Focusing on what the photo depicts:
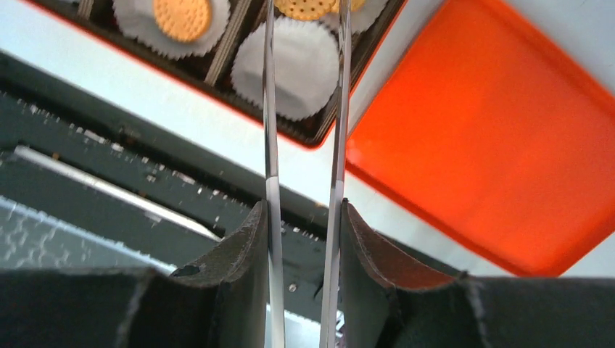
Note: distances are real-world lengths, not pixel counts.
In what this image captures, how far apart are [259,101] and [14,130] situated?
25.7cm

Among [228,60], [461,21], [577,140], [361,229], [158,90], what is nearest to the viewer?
[361,229]

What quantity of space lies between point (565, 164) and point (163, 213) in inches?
17.66

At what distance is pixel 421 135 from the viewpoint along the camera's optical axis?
0.324 meters

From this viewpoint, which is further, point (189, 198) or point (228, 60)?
point (189, 198)

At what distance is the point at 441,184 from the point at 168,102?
30.0 cm

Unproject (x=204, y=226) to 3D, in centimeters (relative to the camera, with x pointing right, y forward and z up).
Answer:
(-12.2, 36.2, -6.1)

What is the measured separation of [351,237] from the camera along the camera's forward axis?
0.107 metres

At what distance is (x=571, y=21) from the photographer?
283 mm

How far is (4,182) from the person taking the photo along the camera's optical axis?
0.332 meters

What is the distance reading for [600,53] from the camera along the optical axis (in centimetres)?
29.4

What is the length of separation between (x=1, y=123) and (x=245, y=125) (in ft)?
0.806

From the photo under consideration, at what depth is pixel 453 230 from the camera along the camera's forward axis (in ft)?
1.215

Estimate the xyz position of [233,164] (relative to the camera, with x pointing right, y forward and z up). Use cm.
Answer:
(-8.3, 34.0, 1.1)

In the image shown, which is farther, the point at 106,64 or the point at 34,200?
the point at 34,200

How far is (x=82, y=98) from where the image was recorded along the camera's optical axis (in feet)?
1.029

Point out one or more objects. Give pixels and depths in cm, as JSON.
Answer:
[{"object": "empty liner", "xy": [297, 65], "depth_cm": 28.6}]

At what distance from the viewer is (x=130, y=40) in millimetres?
256
